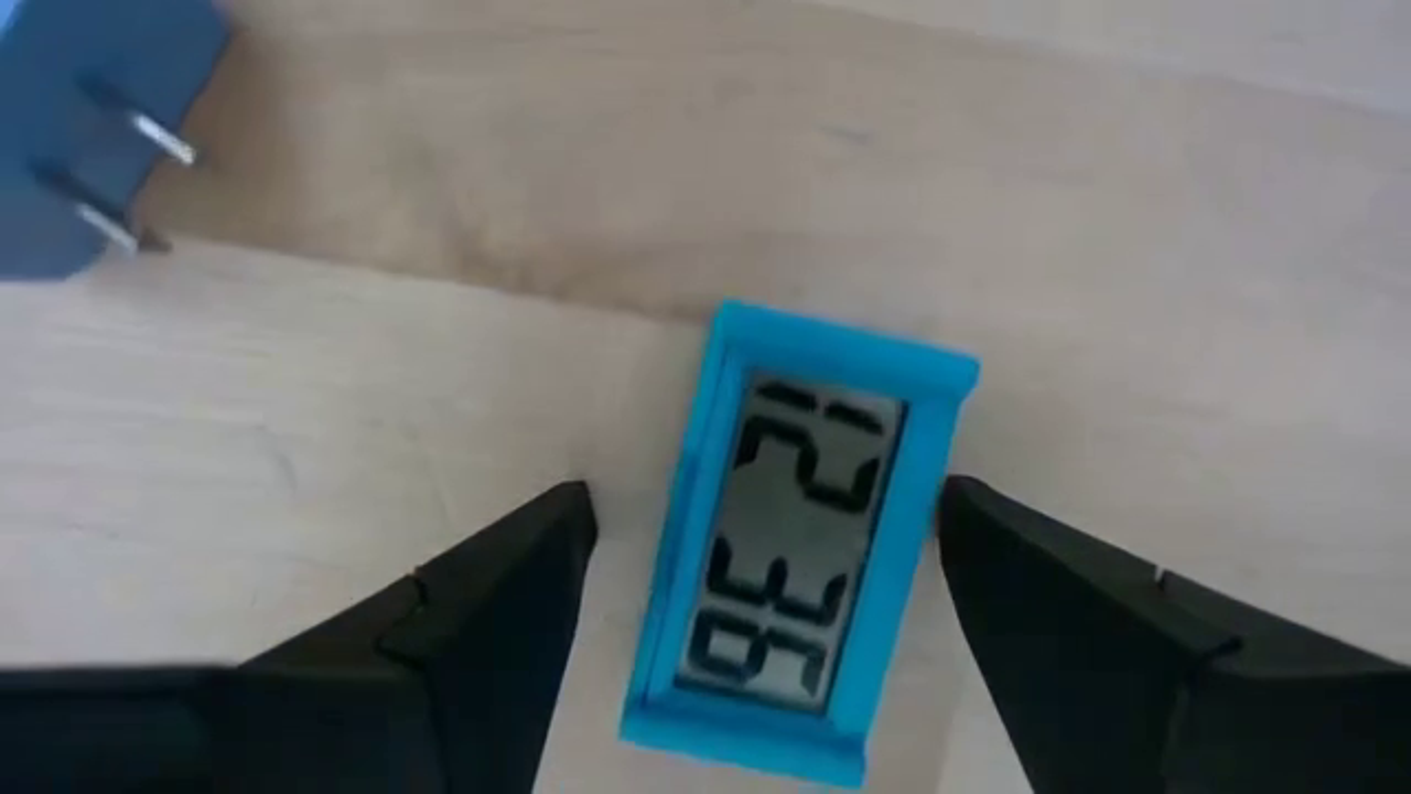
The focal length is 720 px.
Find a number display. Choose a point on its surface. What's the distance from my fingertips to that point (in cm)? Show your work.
Where the fingertips would meet: pixel (770, 514), depth: about 10.9 cm
Number display: pixel (805, 541), depth: about 9.5 cm
Ahead = object depth - fingertip depth = 9.5 - 10.9 = -1.4 cm
Right of the fingertips: about 0.3 cm
Down from the fingertips: about 0.1 cm
Total distance = sqrt(ahead^2 + right^2 + down^2) = sqrt((-1.4)^2 + 0.3^2 + 0.1^2) = 1.4 cm
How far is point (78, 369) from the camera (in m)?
0.103
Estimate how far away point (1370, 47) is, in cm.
9.7
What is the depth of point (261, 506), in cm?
10.6
